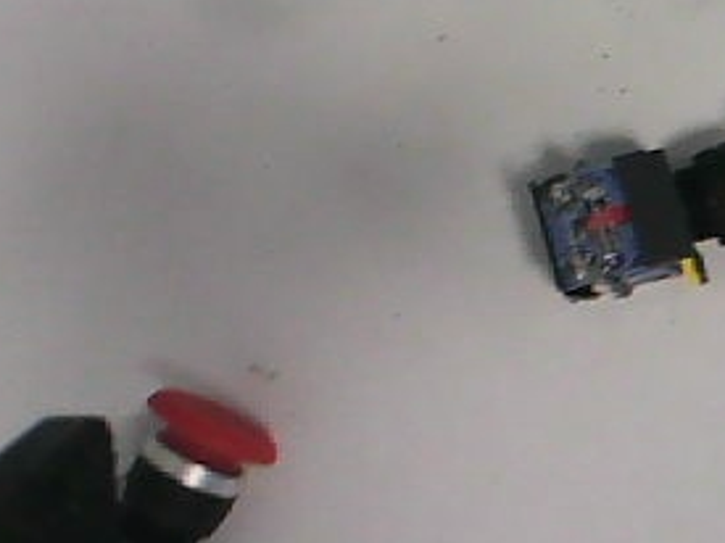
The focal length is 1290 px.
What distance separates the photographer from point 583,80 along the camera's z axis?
1.247 ft

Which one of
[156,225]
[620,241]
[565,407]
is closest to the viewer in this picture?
[620,241]

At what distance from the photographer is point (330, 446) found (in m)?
0.380

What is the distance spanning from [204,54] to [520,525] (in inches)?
6.70

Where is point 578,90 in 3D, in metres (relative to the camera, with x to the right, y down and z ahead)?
(0.064, -0.053, 0.380)

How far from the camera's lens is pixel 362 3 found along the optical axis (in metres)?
0.398

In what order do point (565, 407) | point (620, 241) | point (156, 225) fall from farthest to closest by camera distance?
1. point (156, 225)
2. point (565, 407)
3. point (620, 241)

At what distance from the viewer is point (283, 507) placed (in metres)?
0.381

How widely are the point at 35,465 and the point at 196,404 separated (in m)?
0.272

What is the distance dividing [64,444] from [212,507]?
26.4 centimetres

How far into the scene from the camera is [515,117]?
38.3 centimetres

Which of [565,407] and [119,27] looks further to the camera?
[119,27]

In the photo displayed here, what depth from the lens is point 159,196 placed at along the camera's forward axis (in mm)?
402

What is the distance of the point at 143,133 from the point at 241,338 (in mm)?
71

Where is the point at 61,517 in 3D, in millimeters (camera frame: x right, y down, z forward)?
(-20, 17, 98)

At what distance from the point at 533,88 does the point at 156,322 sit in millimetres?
130

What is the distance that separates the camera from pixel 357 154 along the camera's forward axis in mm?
392

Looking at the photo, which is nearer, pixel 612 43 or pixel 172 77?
pixel 612 43

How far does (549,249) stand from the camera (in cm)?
35.1

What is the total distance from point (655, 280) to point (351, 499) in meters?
0.104

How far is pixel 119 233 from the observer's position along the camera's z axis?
15.86 inches

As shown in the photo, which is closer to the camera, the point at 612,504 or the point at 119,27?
the point at 612,504

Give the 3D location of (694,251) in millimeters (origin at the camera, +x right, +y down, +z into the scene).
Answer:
(88, -4, 338)
